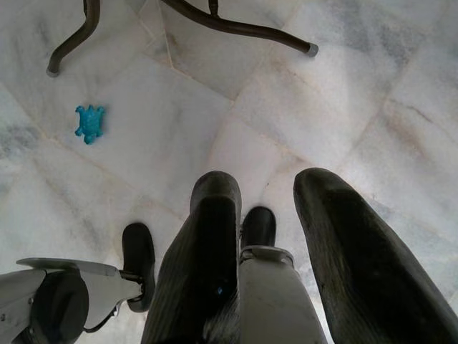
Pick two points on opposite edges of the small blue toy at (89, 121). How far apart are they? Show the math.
Physical size ~ 9.0 cm
Edge pixels: (89, 144), (90, 105)
Size in the image = sqrt((90 - 89)**2 + (144 - 105)**2) = 39 px
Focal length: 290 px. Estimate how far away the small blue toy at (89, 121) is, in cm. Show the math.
Distance = focal length * physical size / size in the image = 290 * 9.0 / 39 = 66.9 cm
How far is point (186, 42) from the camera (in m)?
0.672
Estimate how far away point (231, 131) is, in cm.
65.0
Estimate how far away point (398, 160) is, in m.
0.618
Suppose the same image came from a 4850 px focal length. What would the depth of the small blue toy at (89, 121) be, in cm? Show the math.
Distance = focal length * physical size / size in the image = 4850 * 9.0 / 39 = 1119.2 cm
